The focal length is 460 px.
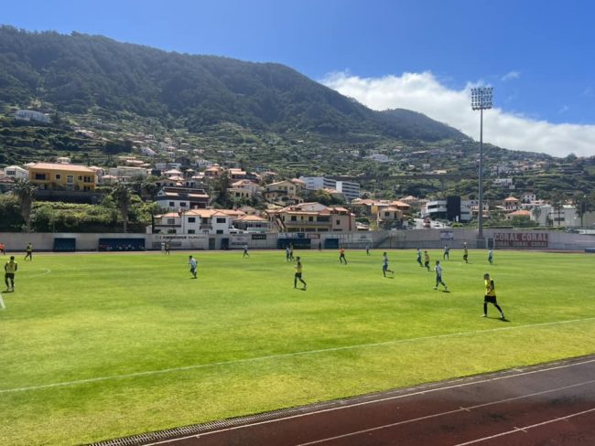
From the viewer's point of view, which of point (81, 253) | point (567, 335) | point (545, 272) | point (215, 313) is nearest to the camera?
point (567, 335)

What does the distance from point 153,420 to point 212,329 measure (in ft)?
24.4

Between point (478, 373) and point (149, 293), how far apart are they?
18.1m

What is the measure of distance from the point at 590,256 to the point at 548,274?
3673cm

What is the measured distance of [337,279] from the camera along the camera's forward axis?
107 feet

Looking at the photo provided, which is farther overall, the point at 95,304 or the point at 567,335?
the point at 95,304

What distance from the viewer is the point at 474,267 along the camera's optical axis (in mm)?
44594

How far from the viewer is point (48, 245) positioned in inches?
2645

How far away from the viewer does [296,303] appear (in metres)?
21.7

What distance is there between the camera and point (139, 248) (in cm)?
7375

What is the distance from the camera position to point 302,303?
2175 cm

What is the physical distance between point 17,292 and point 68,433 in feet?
64.8

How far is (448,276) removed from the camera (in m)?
35.5

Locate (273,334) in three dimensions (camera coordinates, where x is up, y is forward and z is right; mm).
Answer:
(-3761, 15562, -820)

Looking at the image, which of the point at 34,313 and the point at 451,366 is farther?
the point at 34,313

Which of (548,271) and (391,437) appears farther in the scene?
(548,271)

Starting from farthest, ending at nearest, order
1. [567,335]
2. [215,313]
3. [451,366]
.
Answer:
[215,313]
[567,335]
[451,366]

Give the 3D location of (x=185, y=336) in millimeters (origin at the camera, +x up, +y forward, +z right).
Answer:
(-3728, 15055, -3668)

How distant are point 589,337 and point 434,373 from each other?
7.69m

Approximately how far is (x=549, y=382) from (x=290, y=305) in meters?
11.8

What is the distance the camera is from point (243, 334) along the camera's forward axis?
1545cm

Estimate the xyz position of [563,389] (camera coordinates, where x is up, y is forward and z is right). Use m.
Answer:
(-3.96, 10.91, 6.31)

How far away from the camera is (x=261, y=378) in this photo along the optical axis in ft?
36.3
